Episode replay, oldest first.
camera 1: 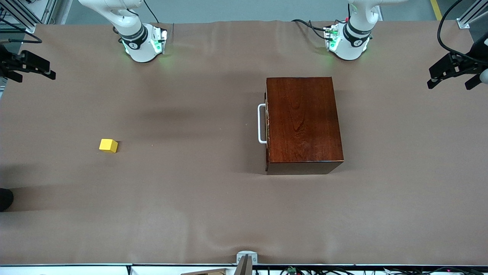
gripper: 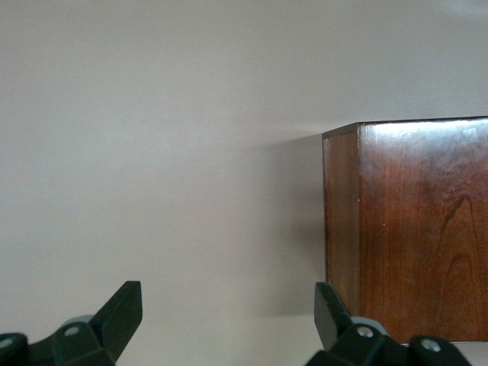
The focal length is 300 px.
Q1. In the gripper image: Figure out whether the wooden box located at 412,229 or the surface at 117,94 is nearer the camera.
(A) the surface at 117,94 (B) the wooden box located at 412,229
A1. B

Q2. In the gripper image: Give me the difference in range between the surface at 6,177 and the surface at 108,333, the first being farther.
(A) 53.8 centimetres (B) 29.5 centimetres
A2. A

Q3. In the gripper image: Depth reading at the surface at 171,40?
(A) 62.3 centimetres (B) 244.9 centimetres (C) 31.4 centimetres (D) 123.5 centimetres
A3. A

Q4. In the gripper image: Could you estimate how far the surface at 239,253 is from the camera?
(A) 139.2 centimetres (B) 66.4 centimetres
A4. B

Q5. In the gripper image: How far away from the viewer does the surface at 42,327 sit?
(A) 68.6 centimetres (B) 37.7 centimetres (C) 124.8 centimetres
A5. A

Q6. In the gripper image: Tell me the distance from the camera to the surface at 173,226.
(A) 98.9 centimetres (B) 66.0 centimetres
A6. B

